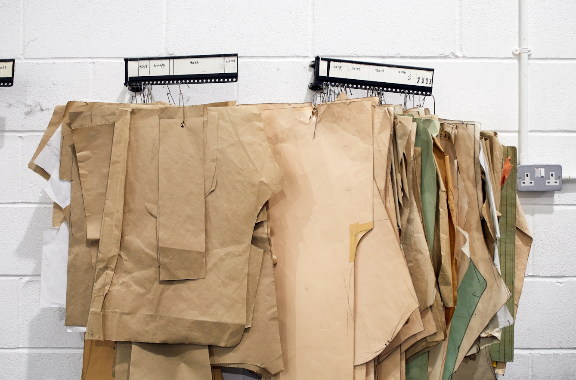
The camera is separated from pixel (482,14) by 1.52 meters.
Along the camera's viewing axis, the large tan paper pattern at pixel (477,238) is 1.20 meters out.
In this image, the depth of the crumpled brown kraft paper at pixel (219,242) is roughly 1.08 meters.
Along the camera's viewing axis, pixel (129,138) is 1.11 meters out.
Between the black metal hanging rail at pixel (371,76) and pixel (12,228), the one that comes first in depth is the black metal hanging rail at pixel (371,76).
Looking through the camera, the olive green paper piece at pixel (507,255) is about 1.29 meters away.
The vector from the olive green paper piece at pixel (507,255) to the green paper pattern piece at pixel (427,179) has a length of 0.41 meters.
